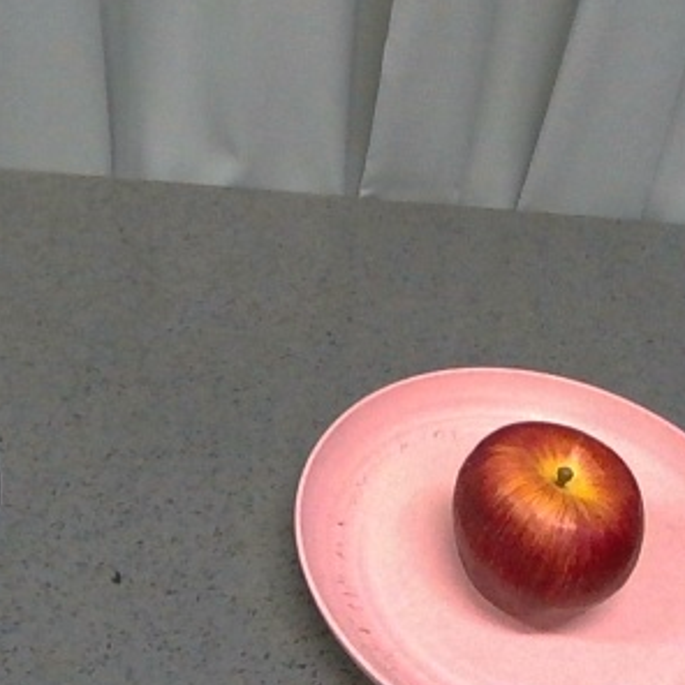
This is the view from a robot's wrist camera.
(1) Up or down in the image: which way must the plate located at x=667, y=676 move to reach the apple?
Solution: up
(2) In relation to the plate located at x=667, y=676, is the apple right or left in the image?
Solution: left
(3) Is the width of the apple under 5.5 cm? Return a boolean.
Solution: False
